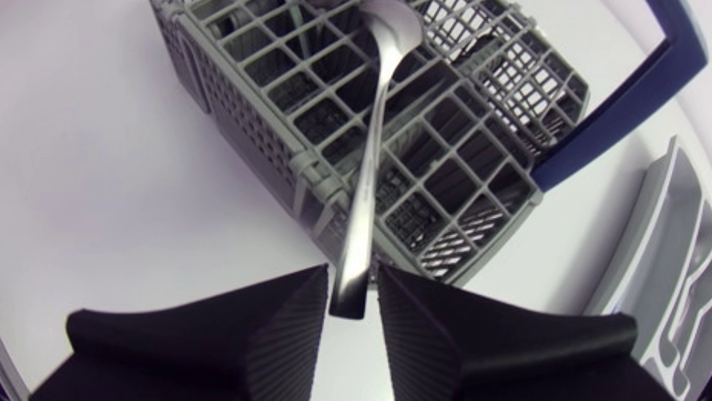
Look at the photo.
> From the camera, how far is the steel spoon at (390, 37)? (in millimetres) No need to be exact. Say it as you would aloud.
one hundred twenty-four millimetres
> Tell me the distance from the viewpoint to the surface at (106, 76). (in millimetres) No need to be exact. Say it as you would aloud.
two hundred twenty millimetres
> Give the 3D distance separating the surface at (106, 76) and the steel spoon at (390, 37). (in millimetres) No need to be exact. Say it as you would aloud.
two hundred forty-three millimetres
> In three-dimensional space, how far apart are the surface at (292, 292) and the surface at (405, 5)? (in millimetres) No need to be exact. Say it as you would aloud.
one hundred eighteen millimetres
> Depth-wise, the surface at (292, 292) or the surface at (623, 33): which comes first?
the surface at (292, 292)
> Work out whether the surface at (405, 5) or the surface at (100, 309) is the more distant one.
the surface at (100, 309)
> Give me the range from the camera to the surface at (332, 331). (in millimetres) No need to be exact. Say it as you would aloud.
two hundred twelve millimetres
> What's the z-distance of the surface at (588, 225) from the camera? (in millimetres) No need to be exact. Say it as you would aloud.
two hundred seventy-nine millimetres
